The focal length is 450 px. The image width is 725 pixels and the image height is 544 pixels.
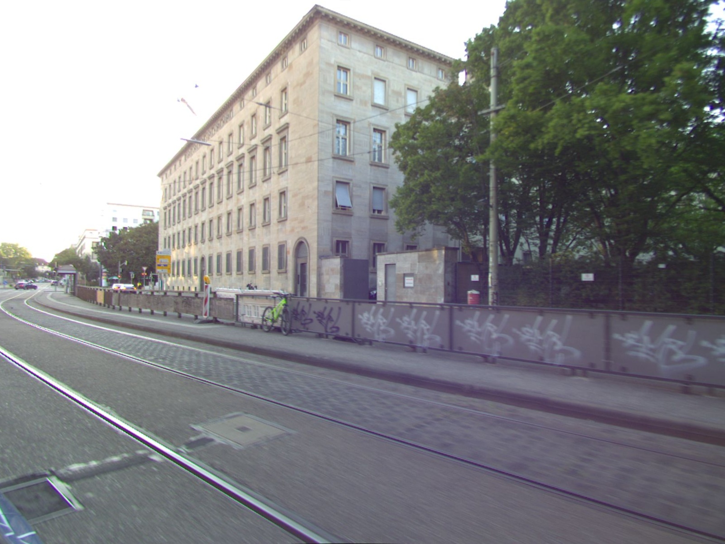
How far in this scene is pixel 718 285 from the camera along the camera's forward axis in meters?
14.1

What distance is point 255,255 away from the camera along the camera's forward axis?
41.0 metres

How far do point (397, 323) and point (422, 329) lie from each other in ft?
2.00

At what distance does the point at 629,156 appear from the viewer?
44.7 ft

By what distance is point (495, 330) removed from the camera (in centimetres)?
754

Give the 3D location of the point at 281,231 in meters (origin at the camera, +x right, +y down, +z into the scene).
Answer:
(-6.58, -3.14, 36.45)

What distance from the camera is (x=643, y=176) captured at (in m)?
13.8

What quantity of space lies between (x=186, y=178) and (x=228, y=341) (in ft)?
195

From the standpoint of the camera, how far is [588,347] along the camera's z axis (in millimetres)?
6595

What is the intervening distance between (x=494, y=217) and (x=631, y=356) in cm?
1267

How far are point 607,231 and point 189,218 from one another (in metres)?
56.6

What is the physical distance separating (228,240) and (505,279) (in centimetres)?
3419

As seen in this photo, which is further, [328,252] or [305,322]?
[328,252]

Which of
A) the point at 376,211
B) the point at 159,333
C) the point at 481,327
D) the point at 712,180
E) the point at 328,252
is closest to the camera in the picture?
the point at 481,327

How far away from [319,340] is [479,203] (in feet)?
38.3

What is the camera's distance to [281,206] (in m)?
36.9

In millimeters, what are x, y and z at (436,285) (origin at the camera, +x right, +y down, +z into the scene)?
(3603, 641, 22253)

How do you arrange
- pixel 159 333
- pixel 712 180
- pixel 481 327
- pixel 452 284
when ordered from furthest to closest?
pixel 452 284
pixel 712 180
pixel 159 333
pixel 481 327

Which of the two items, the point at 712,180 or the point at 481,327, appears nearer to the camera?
the point at 481,327

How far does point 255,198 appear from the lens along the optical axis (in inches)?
1626

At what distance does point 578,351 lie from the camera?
6.66 meters

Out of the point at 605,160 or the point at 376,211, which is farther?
the point at 376,211

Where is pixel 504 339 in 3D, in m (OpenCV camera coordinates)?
(2.30, 1.07, 7.46)
